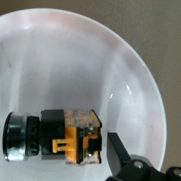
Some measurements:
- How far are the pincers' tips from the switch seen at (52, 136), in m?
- 0.041 m.
